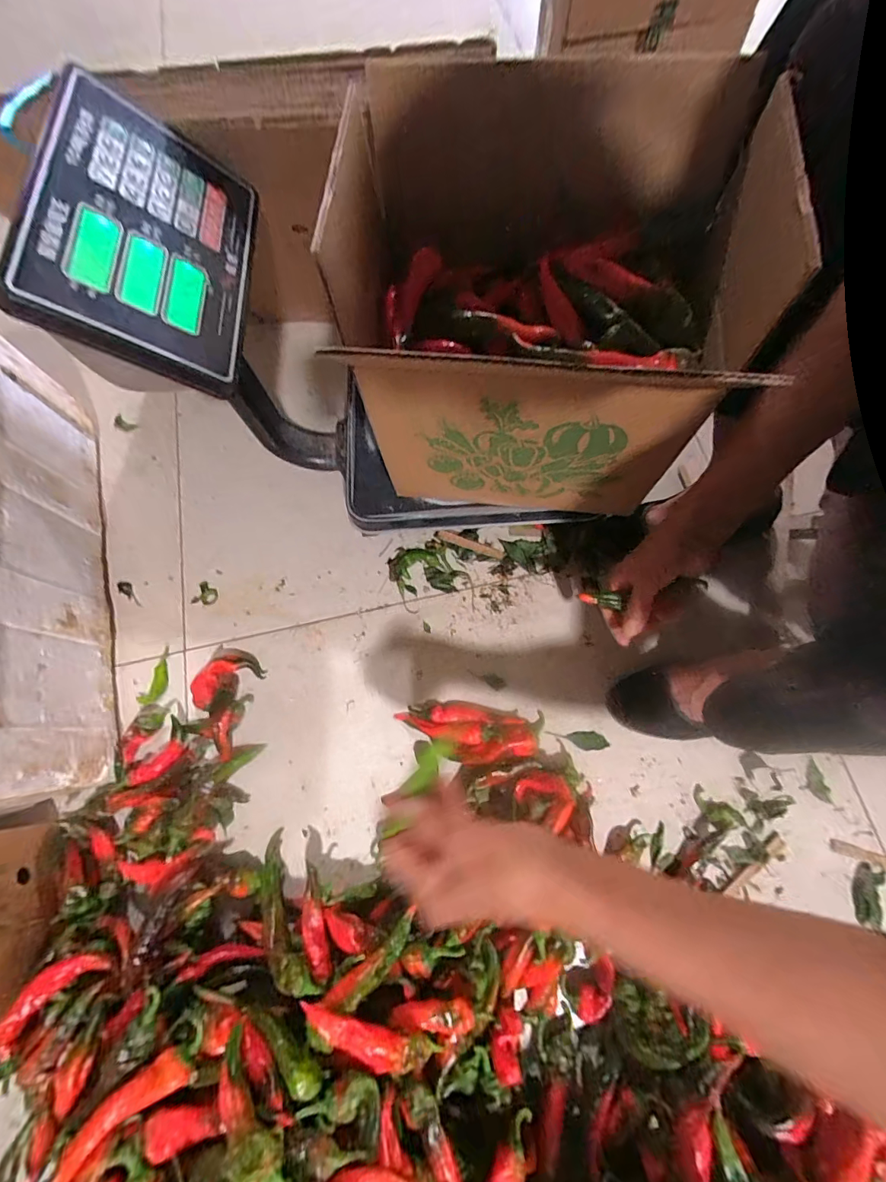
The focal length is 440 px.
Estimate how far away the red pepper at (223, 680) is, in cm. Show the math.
Edges: (192, 703), (259, 661)
Real size ≈ 10.3 cm
Apparent size = sqrt((259 - 192)^2 + (703 - 661)^2) = 79 px
Distance = focal length * real size / apparent size = 440 * 10.3 / 79 = 57.4 cm
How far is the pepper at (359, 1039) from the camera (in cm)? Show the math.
Edges: (301, 1006), (434, 1050)
Real size ≈ 12.4 cm
Apparent size = sqrt((434 - 301)^2 + (1050 - 1006)^2) = 140 px
Distance = focal length * real size / apparent size = 440 * 12.4 / 140 = 39.0 cm
